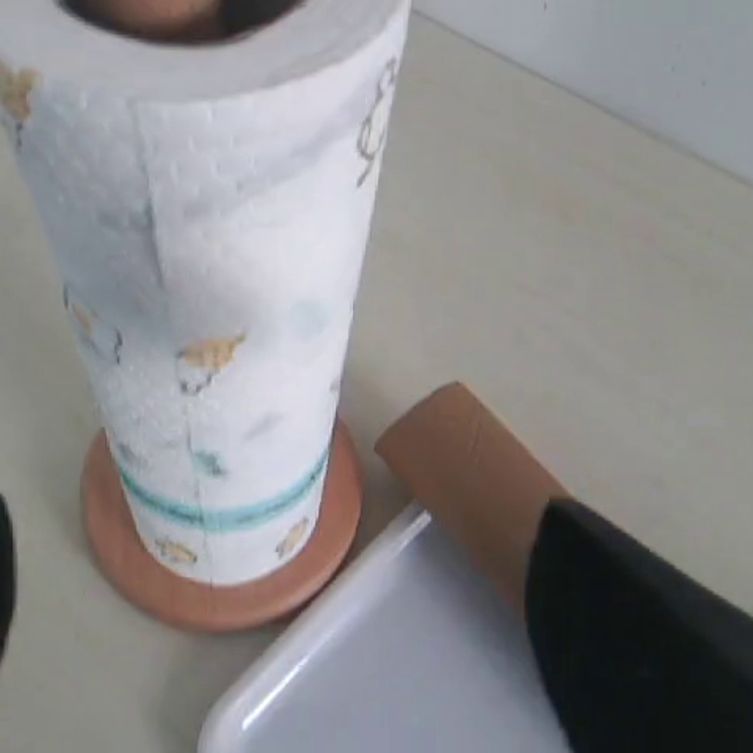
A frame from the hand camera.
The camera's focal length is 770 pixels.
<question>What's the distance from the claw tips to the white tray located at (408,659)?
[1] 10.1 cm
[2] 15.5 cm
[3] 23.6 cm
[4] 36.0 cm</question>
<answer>[3]</answer>
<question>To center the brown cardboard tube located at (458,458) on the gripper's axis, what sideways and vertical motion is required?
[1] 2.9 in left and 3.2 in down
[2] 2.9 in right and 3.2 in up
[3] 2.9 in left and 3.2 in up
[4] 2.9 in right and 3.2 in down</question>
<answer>[4]</answer>
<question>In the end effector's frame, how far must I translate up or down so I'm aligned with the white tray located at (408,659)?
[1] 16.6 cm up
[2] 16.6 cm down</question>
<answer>[2]</answer>
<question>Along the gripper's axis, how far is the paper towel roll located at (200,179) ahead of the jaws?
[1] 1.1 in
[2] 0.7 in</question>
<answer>[1]</answer>
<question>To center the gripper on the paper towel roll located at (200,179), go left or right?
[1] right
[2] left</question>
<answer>[2]</answer>
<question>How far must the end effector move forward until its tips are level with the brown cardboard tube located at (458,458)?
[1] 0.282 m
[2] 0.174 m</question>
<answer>[2]</answer>
